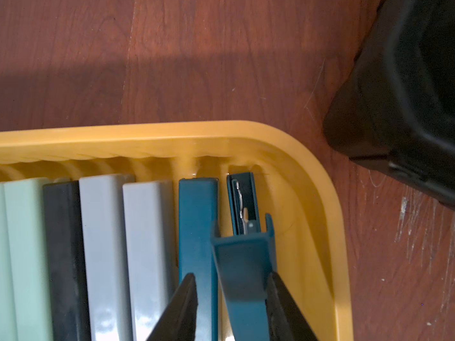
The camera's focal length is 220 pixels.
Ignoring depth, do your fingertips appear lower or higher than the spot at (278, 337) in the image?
higher

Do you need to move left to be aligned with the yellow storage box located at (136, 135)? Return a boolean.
true

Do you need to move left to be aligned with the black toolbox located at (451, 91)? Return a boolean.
false

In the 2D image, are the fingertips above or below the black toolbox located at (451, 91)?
below

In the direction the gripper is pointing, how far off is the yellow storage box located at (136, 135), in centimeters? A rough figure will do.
4 centimeters

